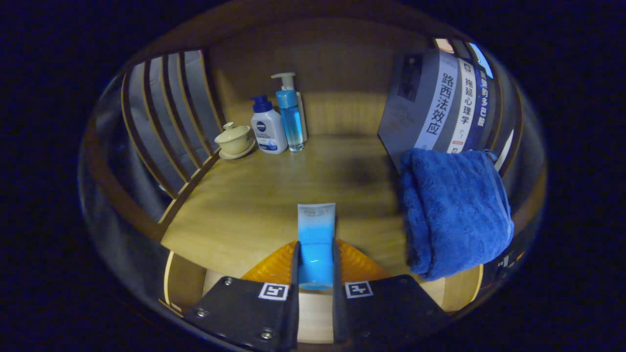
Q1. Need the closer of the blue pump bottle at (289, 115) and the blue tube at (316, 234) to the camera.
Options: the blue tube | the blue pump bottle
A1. the blue tube

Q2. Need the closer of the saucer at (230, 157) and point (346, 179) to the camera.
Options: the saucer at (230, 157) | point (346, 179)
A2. point (346, 179)

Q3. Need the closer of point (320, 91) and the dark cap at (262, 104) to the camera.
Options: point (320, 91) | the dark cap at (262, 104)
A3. the dark cap at (262, 104)

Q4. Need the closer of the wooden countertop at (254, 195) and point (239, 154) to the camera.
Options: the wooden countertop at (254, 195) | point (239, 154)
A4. the wooden countertop at (254, 195)

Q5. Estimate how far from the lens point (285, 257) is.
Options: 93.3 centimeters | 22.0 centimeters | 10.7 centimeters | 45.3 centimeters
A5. 10.7 centimeters

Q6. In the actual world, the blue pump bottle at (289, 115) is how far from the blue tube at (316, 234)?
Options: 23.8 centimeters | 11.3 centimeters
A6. 23.8 centimeters

